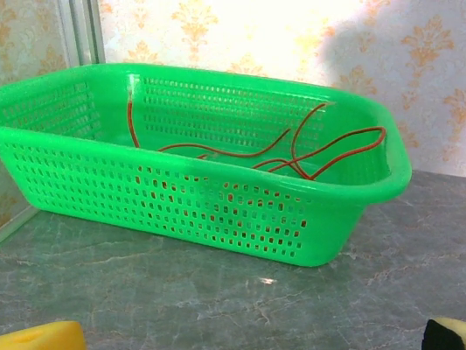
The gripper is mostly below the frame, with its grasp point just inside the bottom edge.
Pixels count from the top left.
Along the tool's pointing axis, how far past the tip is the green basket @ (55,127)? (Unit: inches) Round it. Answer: 12 in
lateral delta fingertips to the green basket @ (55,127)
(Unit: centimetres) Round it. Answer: 22 cm left
